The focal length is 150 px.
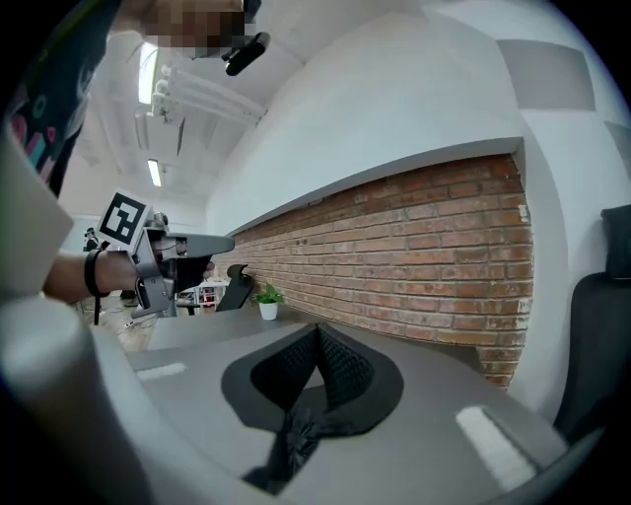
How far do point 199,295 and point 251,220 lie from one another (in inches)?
49.65

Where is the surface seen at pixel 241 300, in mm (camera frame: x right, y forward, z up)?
(-645, 1128, -433)

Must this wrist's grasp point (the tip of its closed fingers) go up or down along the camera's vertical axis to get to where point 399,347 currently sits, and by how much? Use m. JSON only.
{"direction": "down", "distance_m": 0.297}

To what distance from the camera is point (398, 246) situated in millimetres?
539

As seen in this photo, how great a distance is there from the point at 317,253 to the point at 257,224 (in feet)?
2.762

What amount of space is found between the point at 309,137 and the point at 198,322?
3.848 feet

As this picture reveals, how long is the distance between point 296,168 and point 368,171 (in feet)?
1.513

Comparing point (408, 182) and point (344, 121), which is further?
point (344, 121)

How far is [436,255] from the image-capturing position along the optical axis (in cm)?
44.2

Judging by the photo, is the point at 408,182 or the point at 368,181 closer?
the point at 408,182

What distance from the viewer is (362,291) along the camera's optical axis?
0.634 meters

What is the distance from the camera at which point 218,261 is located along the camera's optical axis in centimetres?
254.6

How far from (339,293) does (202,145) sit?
3299 mm

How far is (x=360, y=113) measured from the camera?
0.517 metres

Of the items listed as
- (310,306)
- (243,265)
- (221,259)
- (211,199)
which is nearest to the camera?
(310,306)

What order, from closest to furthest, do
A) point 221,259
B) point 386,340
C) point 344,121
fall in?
point 386,340 < point 344,121 < point 221,259

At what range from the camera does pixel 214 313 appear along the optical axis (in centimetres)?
73.6

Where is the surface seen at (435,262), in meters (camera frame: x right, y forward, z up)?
(0.418, 0.443, -0.049)

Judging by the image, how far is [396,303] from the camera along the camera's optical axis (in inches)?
20.73

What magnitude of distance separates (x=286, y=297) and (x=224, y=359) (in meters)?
0.648

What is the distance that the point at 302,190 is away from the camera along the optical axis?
74.6 centimetres

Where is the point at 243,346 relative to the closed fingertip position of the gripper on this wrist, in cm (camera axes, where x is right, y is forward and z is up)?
(-26.7, 34.5, -30.7)

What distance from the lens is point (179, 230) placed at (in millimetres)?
3248

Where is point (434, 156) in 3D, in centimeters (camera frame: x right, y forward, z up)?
(38.7, 36.6, 30.8)

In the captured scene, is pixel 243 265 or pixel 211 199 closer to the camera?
pixel 243 265

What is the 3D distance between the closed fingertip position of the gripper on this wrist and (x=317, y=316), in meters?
0.762

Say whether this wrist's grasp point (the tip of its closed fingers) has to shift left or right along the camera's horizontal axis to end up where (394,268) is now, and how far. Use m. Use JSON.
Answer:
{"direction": "right", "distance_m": 0.314}
